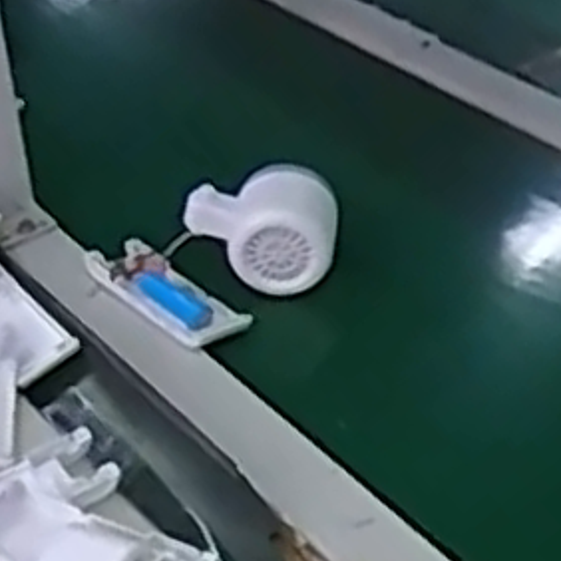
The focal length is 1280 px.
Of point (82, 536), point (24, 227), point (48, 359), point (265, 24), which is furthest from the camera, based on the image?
point (265, 24)

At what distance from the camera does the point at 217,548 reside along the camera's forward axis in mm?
548

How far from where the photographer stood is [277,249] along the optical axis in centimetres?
70.2

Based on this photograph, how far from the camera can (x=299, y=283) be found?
28.10 inches

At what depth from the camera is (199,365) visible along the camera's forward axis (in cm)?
66.3

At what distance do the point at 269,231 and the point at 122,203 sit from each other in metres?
0.277

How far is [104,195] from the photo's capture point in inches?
37.23

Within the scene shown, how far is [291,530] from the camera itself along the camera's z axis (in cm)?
56.8

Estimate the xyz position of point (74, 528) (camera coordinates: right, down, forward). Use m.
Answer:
(-0.089, 0.107, 0.545)

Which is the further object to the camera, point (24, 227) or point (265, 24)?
point (265, 24)

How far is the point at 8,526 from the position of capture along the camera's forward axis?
0.548 metres

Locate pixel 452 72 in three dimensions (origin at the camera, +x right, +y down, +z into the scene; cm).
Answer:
(12.4, -15.0, 92.8)

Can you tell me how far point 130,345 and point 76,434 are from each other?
0.094 meters

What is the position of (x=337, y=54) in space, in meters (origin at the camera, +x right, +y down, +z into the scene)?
(0.041, -0.165, 0.936)

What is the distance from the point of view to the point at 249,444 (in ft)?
2.000

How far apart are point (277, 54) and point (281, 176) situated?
0.791 ft

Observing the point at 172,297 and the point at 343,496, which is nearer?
the point at 343,496

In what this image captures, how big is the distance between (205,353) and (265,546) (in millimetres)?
139

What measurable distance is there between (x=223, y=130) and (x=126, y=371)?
0.322 m

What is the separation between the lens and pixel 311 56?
0.934 meters

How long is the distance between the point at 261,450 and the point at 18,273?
198mm

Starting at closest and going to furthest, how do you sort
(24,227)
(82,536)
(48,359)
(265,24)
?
1. (82,536)
2. (48,359)
3. (24,227)
4. (265,24)
